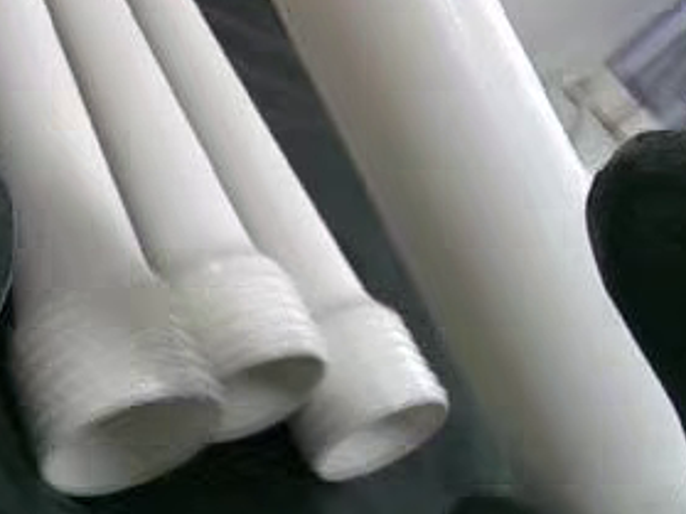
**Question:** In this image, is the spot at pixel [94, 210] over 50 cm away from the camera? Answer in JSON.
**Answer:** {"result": false}

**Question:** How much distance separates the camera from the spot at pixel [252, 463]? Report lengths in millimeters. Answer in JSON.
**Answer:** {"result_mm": 309}

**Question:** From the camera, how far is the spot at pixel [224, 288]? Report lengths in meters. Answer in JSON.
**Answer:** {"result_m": 0.285}

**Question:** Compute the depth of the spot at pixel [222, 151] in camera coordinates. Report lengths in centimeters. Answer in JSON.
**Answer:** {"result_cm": 34.8}

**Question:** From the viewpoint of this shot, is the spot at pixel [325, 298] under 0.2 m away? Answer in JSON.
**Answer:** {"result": false}

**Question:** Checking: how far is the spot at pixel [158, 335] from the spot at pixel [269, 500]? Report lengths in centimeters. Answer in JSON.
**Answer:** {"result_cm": 7.3}

